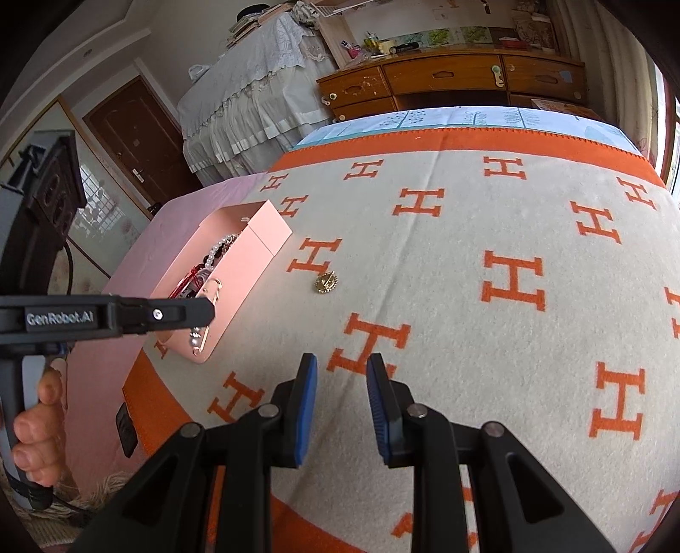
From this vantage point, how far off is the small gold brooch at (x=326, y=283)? Approximately 20.9 cm.
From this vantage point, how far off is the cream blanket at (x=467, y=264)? Approximately 16.9 cm.
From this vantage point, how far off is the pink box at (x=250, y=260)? Approximately 24.5 cm.
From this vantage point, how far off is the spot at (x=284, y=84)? Approximately 95.6 cm.
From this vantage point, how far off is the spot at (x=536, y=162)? Approximately 19.6 cm.
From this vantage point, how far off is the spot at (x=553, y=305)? Approximately 12.4 cm.
